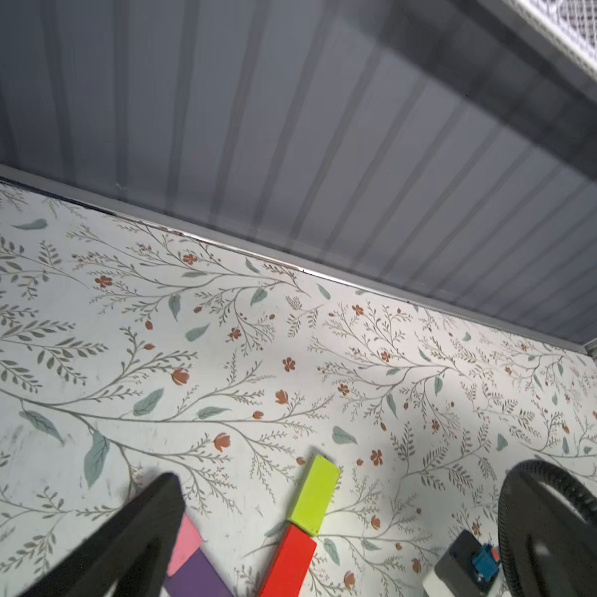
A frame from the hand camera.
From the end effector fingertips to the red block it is 24.5 cm.
